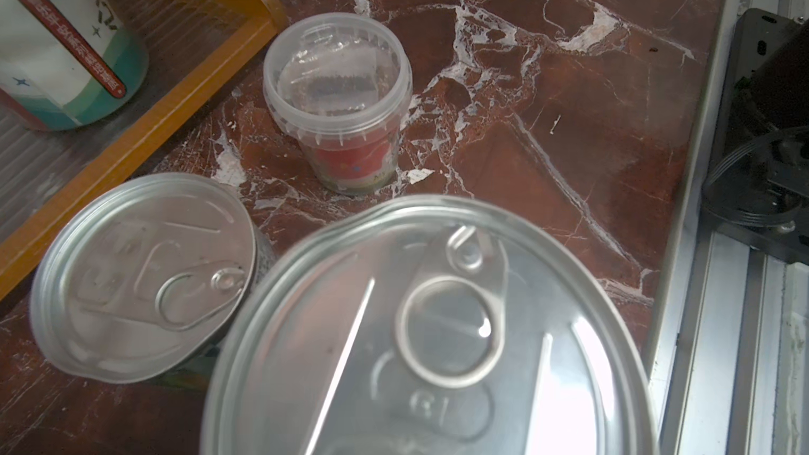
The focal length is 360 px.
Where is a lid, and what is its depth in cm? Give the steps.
Pixel: (510, 424)
Endpoints: (213, 378), (643, 378)
Apparent size = 643 − 213 = 430 px
Real size ≈ 8.1 cm
Distance from the camera = focal length × real size ÷ apparent size = 360 × 8.1 ÷ 430 = 6.8 cm
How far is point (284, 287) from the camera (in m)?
0.071
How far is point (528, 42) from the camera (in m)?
0.275
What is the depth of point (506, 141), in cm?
23.6
